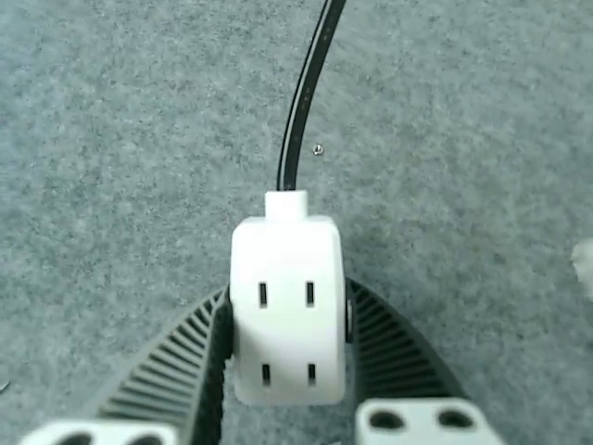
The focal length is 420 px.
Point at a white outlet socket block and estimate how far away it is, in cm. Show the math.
Pixel: (284, 270)
Opposite edges: (287, 191), (287, 404)
Apparent size = 404 - 191 = 213 px
Actual size ≈ 5.7 cm
Depth = focal length · actual size / apparent size = 420 · 5.7 / 213 = 11.2 cm
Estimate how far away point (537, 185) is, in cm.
21.5
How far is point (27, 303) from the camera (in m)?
0.178
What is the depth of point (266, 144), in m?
0.215
